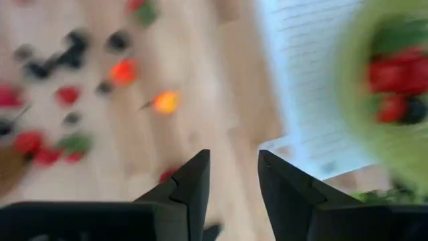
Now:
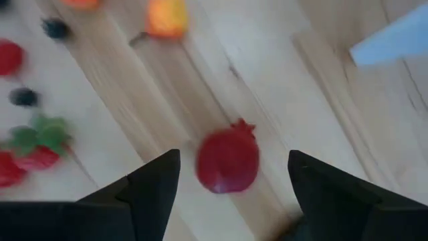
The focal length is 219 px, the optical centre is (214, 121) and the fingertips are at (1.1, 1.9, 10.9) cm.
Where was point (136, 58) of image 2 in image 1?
[140, 117]
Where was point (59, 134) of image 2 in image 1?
[85, 147]
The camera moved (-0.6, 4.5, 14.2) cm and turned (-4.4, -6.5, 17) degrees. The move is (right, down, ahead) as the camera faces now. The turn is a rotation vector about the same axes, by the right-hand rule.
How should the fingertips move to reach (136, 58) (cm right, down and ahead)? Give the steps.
In image 1: (140, 117)
Lens distortion: small
Corrected for the turn = (140, 117) rotated by (4.4, 6.5, -17) degrees = (166, 118)
Parallax in y = 118 - 58 = 60 px
Pixels from centre = 118 - 121 = -3 px
Depth = (focal length * move down - pixels from centre * move ahead) / parallax = (219 * 4.5 - (-3) * 14.2) / 60 = (985.5 - (-42.6)) / 60 = 1028.1 / 60 = 17.1 cm
Right of the camera = (x - centre x) * depth / focal length = (136 - 214) * 17.1 / 219 = -6.1 cm
Down from the camera = (y - centre y) * depth / focal length = (58 - 121) * 17.1 / 219 = -4.9 cm
Offset = (right, down, depth) - fingertips = (-6.1, -4.9, 17.1) - (1.1, 1.9, 10.9) = (-7.2, -6.8, 6.2) cm
If I closed now, would that point be between the fingertips? no
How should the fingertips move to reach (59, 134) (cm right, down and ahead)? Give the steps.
In image 1: (85, 147)
Lens distortion: small
Corrected for the turn = (85, 147) rotated by (4.4, 6.5, -17) degrees = (127, 160)
Parallax in x = 127 - 59 = 68 px
Pixels from centre = 127 - 214 = -87 px
Depth = (focal length * move right - pixels from centre * move ahead) / parallax = (219 * (-0.6) - (-87) * 14.2) / 68 = (-131.4 - (-1235.4)) / 68 = 1104 / 68 = 16.2 cm
Right of the camera ≈ -11.6 cm
Down from the camera ≈ 1.0 cm
Offset = (right, down, depth) - fingertips = (-11.6, 1.0, 16.2) - (1.1, 1.9, 10.9) = (-12.7, -0.9, 5.3) cm
If I closed now, would that point be between the fingertips? no
